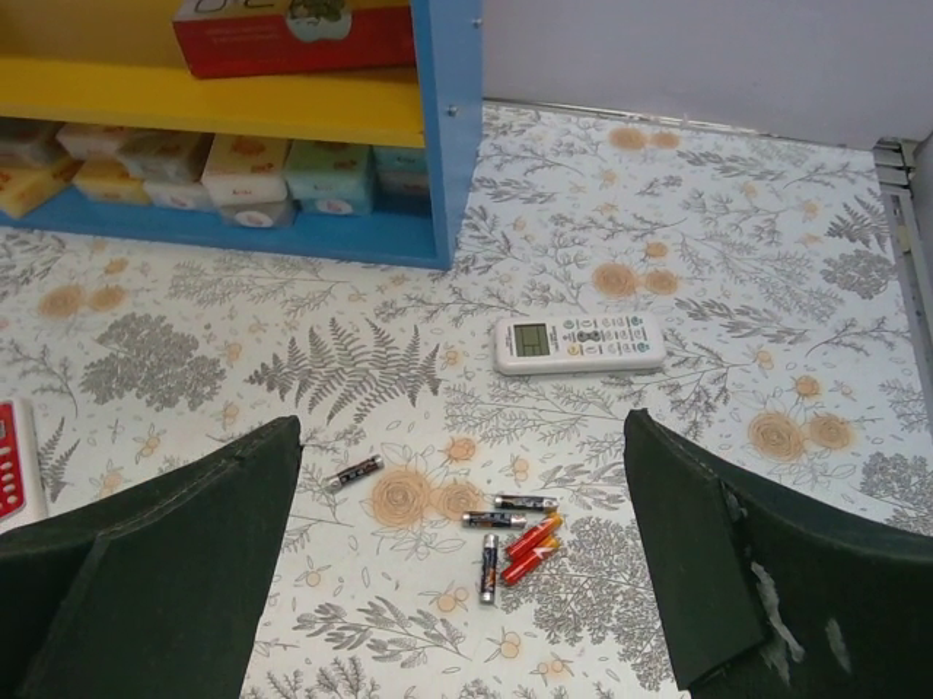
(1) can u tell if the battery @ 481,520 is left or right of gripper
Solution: right
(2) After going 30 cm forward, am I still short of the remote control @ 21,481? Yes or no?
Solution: no
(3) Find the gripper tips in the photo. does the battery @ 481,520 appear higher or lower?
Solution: lower
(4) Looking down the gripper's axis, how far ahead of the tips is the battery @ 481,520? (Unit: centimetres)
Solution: 8.1 cm
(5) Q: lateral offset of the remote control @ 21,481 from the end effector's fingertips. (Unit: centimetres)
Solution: left 31.4 cm
